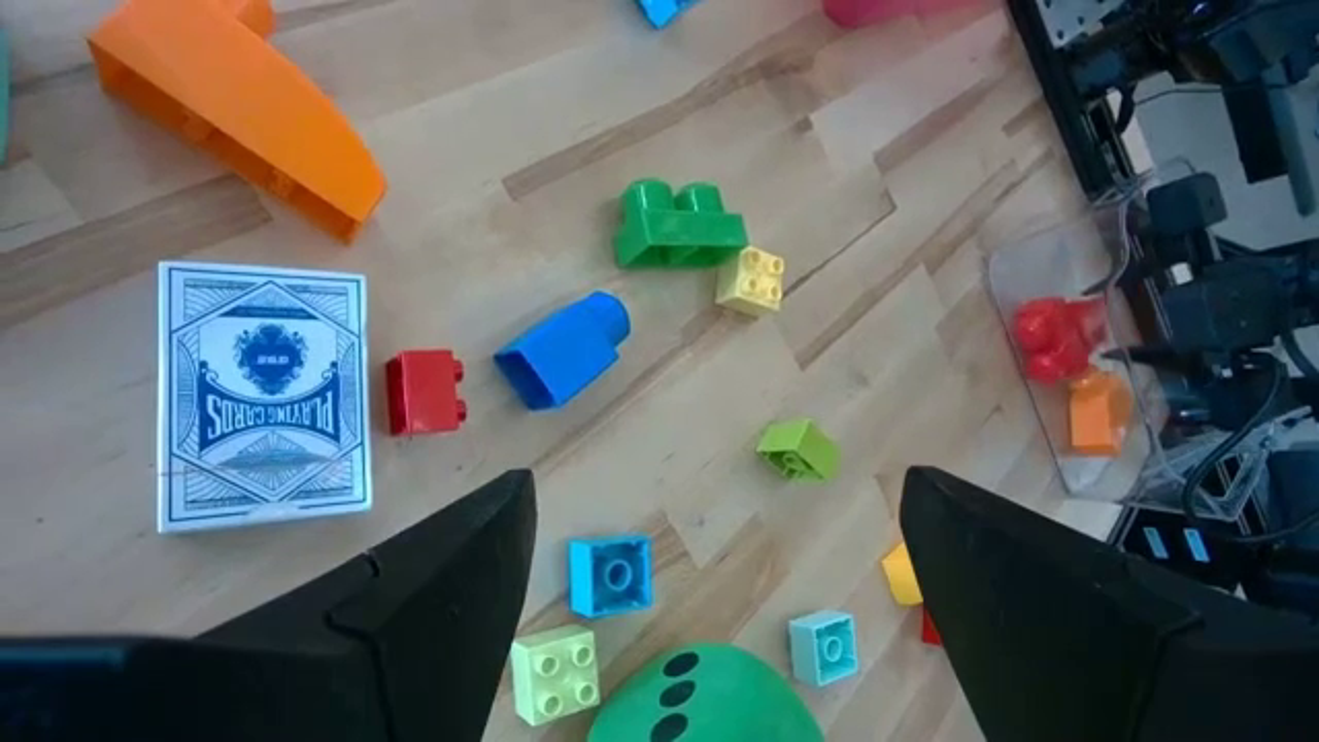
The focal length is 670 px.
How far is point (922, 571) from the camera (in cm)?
10.0
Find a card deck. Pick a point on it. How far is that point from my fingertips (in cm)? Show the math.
Where the fingertips would meet: at (726, 494), depth ≈ 11.0 cm
Card deck: at (262, 392), depth ≈ 23.5 cm
Ahead = object depth − fingertip depth = 23.5 − 11.0 = 12.5 cm
Right of the fingertips ≈ -15.2 cm
Down from the fingertips ≈ -1.4 cm
Total distance = √(ahead² + right² + down²) = √(12.5² + (-15.2)² + (-1.4)²) = 19.7 cm
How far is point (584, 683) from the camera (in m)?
0.282
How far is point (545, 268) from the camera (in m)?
0.322
